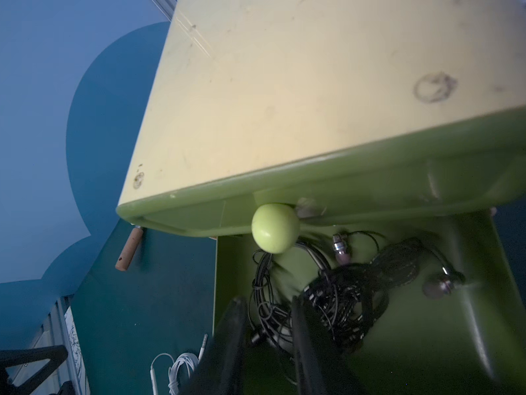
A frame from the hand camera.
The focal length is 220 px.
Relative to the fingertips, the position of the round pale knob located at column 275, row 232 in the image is higher.
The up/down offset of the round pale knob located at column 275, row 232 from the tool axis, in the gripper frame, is 2.6 centimetres up.
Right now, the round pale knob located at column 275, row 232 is 3.3 centimetres from the gripper tips.
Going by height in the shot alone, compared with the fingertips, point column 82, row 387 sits lower.
